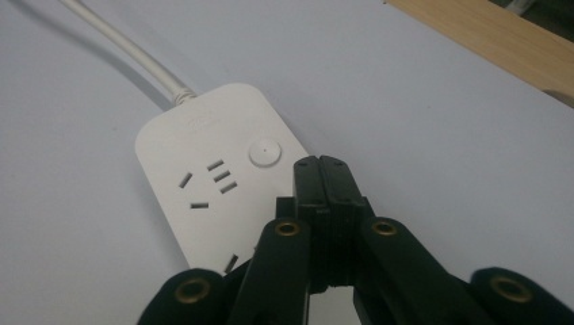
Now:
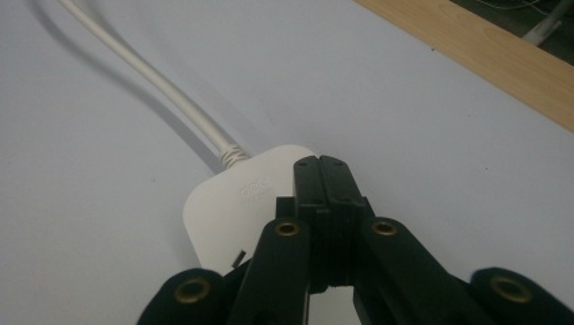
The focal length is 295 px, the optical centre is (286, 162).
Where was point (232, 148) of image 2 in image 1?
[183, 91]
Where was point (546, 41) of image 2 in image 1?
[526, 12]
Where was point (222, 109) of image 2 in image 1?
[181, 63]
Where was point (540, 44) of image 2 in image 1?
[522, 14]
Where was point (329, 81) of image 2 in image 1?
[285, 35]
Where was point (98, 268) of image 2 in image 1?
[61, 209]
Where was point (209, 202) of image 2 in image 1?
[158, 135]
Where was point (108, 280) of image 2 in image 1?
[72, 219]
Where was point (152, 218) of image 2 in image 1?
[113, 163]
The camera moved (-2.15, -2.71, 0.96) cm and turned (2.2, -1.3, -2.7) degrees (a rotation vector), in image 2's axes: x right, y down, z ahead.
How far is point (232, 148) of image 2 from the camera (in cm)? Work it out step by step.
Same point in image 1: (183, 91)
Lens distortion: small
Without the rotation = (183, 91) rotated by (-2.2, 1.3, 2.7) degrees = (194, 99)
Shift in y = 99 - 148 = -49 px
Pixels from centre = 99 - 162 = -63 px
Depth = (focal length * move down - pixels from centre * move ahead) / shift = (295 * (-2.71) - (-63) * 0.96) / (-49) = (-799.45 - (-60.48)) / (-49) = -738.97 / (-49) = 15.1 cm
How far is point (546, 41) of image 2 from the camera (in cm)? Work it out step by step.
Same point in image 1: (526, 12)
Lens distortion: small
Without the rotation = (526, 12) rotated by (-2.2, 1.3, 2.7) degrees = (539, 35)
Shift in x = 539 - 546 = -7 px, too small to triangulate
Depth by eye ~ 129.5 cm
